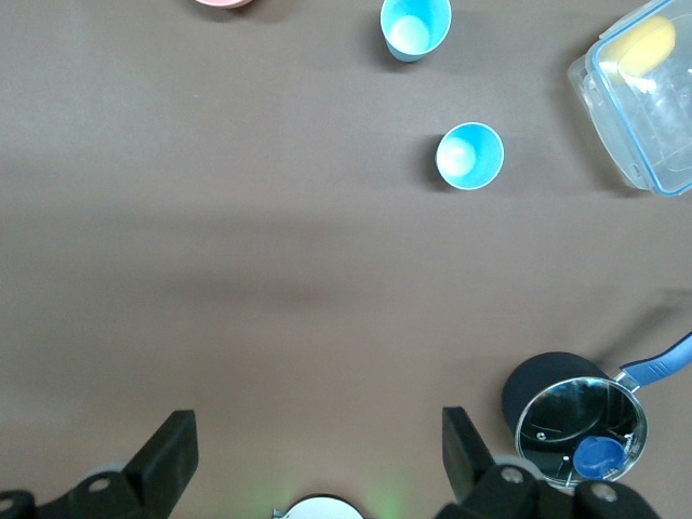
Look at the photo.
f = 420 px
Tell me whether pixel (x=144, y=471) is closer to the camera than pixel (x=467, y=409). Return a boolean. true
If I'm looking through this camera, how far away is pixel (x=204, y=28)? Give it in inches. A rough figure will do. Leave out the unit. 21
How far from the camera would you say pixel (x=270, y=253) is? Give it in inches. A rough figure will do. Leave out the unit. 24
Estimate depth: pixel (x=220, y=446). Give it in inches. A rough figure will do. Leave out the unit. 27
